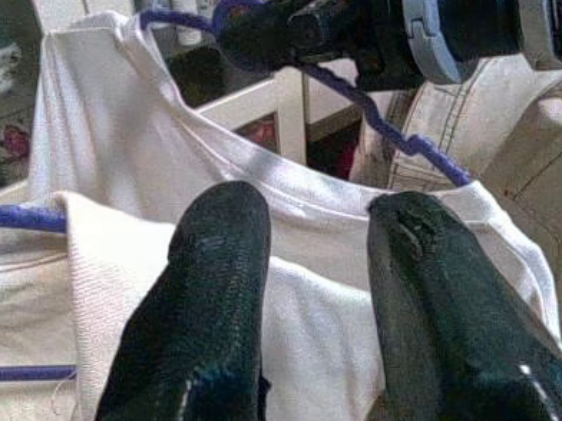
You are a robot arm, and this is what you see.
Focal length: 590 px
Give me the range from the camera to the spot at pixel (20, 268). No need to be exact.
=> Around 210 millimetres
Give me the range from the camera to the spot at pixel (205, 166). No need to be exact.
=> Around 340 millimetres
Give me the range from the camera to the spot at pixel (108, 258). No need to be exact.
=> Around 182 millimetres
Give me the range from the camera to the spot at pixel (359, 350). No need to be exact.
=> Around 213 millimetres
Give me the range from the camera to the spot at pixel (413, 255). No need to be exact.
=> Around 77 millimetres
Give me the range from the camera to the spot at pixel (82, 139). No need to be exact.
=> Around 389 millimetres
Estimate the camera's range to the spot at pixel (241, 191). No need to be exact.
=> Around 95 millimetres
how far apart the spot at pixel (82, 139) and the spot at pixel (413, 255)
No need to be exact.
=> Around 351 millimetres
